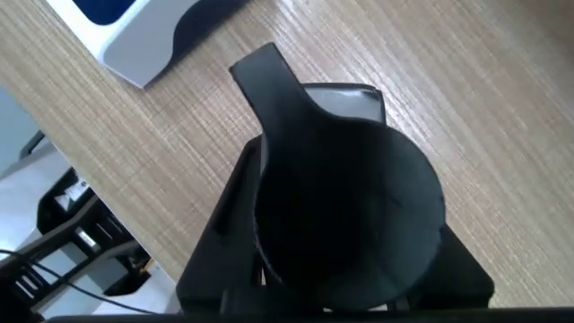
camera-to-scanner seen at (147, 32) distance ... 14.4 centimetres
range to point (83, 119) ... 18.6 centimetres
point (478, 185) distance from lens ... 18.2 centimetres
